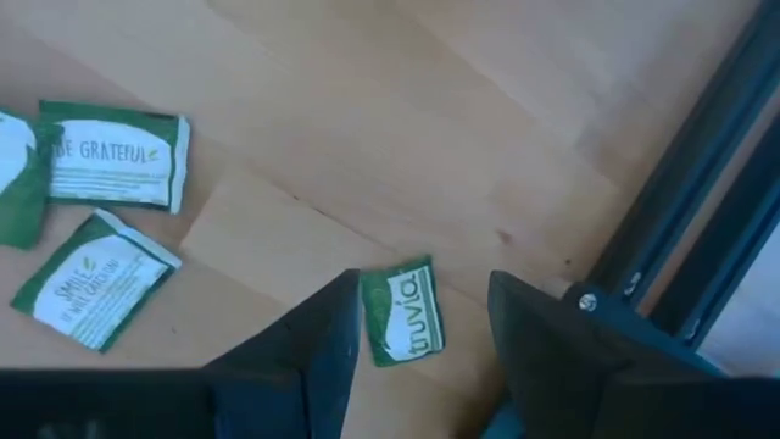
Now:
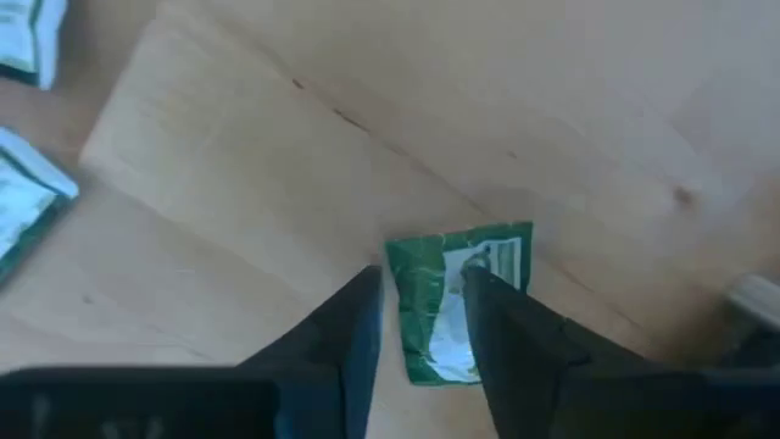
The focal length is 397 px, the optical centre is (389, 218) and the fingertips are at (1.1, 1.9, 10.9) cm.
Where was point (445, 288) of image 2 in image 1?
[392, 300]
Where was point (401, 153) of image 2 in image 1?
[352, 227]
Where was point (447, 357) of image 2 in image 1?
[396, 344]
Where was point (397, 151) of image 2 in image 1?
[350, 227]
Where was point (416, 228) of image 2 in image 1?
[367, 267]
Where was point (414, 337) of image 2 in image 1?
[376, 332]
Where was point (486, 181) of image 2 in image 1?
[400, 238]
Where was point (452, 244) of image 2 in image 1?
[391, 273]
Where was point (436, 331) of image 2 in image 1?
[388, 327]
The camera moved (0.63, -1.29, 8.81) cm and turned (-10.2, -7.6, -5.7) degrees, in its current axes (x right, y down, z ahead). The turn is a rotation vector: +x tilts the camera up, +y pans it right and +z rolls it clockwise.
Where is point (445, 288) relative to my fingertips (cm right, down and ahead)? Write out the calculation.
Same point in image 1: (392, 300)
Lens distortion: small
Without the rotation = (392, 300) rotated by (10.2, 7.6, 5.7) degrees = (440, 231)
Parallax in y = 231 − 288 = -57 px
Pixels from centre = 231 − 218 = 13 px
Depth = (focal length × move down − pixels from centre × move ahead) ÷ parallax = (397 × (-1.29) − 13 × 8.81) ÷ (-57) = (-512.13 − 114.53) ÷ (-57) = -626.66 ÷ (-57) = 11.0 cm
Right of the camera = (x − centre x) × depth ÷ focal length = (445 − 389) × 11.0 ÷ 397 = 1.6 cm
Down from the camera = (y − centre y) × depth ÷ focal length = (288 − 218) × 11.0 ÷ 397 = 1.9 cm
Offset = (right, down, depth) − fingertips = (1.6, 1.9, 11.0) − (1.1, 1.9, 10.9) = (0.5, 0.0, 0.1) cm
If I closed now, would that point be between the fingertips? yes
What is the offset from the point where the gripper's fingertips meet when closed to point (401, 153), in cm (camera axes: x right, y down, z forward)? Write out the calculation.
Same point in image 1: (352, 227)
Lens distortion: small
Without the rotation = (352, 227) rotated by (10.2, 7.6, 5.7) degrees = (408, 155)
Parallax in x = 408 − 401 = 7 px, too small to triangulate
Depth ≈ 9.8 cm
Right of the camera = (x − centre x) × depth ÷ focal length = (401 − 389) × 9.8 ÷ 397 = 0.3 cm
Down from the camera = (y − centre y) × depth ÷ focal length = (153 − 218) × 9.8 ÷ 397 = -1.6 cm
Offset = (right, down, depth) − fingertips = (0.3, -1.6, 9.8) − (1.1, 1.9, 10.9) = (-0.8, -3.5, -1.1) cm
If I closed now, would that point be between the fingertips? no
